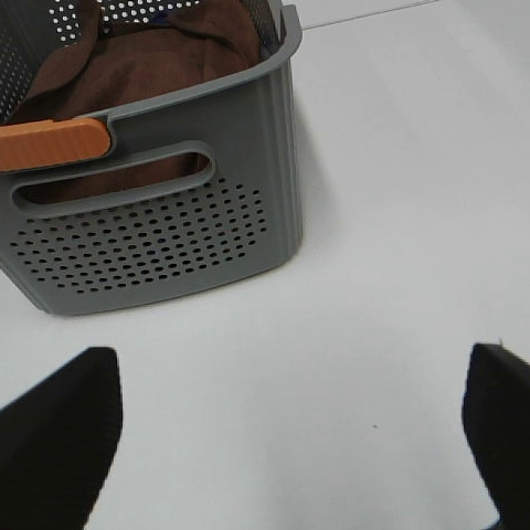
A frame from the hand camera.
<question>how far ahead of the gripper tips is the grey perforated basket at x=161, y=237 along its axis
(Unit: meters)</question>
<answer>0.251 meters</answer>
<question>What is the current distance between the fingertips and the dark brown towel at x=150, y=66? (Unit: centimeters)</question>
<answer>38.6 centimeters</answer>
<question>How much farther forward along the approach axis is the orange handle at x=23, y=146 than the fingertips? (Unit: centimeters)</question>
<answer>18.5 centimeters</answer>
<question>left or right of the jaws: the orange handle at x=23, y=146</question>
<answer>Left</answer>
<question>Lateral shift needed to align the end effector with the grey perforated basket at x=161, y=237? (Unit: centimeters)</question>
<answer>Left by 8.6 centimeters</answer>
